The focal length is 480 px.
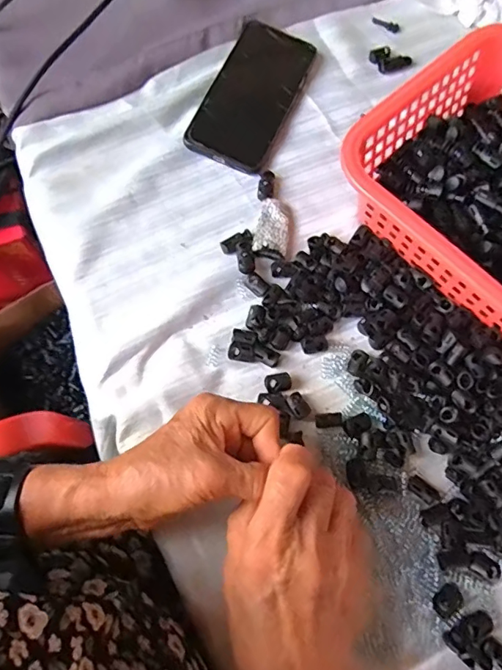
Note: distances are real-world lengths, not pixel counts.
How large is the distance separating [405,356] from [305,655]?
217 mm

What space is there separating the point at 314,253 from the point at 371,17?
0.285 m

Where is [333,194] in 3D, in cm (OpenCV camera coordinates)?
(7.3, -12.6, 42.7)

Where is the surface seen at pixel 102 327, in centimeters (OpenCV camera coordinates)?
(-11.6, -0.6, 37.4)

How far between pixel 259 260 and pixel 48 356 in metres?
0.504

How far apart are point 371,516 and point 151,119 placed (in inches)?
15.00

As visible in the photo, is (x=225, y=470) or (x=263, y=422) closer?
(x=225, y=470)

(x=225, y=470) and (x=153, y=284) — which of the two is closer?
(x=225, y=470)

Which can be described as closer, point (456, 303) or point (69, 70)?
point (456, 303)

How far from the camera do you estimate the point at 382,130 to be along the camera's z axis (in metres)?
0.370

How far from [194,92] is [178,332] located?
0.762ft

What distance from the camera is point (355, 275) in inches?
15.36

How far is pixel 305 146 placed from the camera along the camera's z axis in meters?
0.439

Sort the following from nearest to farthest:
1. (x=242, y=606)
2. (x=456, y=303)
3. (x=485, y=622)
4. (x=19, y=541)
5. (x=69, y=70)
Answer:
1. (x=242, y=606)
2. (x=19, y=541)
3. (x=485, y=622)
4. (x=456, y=303)
5. (x=69, y=70)

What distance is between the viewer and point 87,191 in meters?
0.416

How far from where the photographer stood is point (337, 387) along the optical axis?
1.212 feet

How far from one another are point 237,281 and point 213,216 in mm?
68

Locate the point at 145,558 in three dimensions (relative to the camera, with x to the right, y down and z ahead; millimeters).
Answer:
(-77, 162, 348)

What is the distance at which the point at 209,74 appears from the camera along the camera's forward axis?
452mm

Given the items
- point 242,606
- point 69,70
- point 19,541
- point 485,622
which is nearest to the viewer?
point 242,606

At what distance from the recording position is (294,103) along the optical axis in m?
0.450

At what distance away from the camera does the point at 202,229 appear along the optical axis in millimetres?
412

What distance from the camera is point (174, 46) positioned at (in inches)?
17.78
